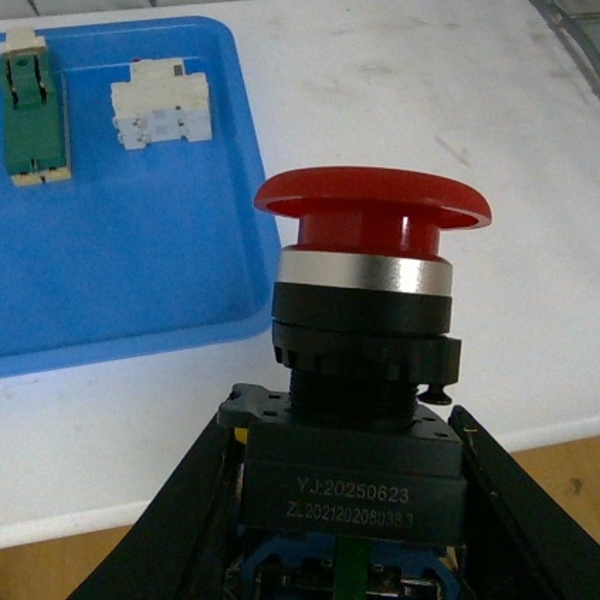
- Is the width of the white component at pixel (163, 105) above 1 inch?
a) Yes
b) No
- a) Yes
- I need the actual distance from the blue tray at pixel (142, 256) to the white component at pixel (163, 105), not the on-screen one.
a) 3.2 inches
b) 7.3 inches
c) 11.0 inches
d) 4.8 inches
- d) 4.8 inches
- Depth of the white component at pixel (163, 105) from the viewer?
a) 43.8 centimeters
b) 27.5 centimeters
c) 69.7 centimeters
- a) 43.8 centimeters
